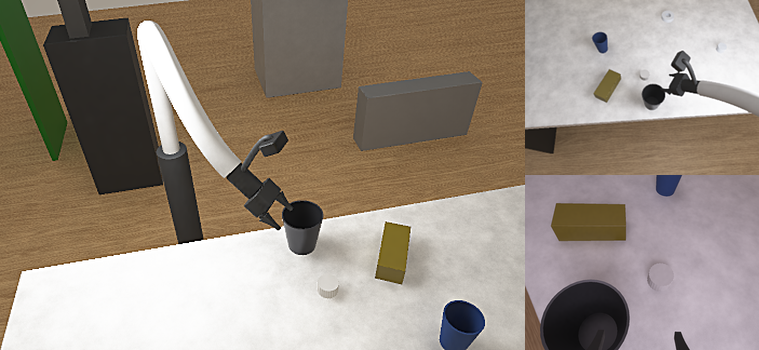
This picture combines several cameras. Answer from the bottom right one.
As for the block at pixel column 589, row 222 and the cup at pixel column 584, row 317, the farther away is the block.
Relative to the camera, the cap at pixel column 660, row 277 sits at a depth of 12 in.
Measured from the camera, the point at column 677, row 245 is 14 in away.
The point at column 608, row 261 sits 13 in from the camera.
The point at column 695, row 300 lies at roughly 12 in from the camera.
The image puts the point at column 596, row 193 at a depth of 17 in.
The z-distance from the camera to the point at column 637, row 315 is 11 in.
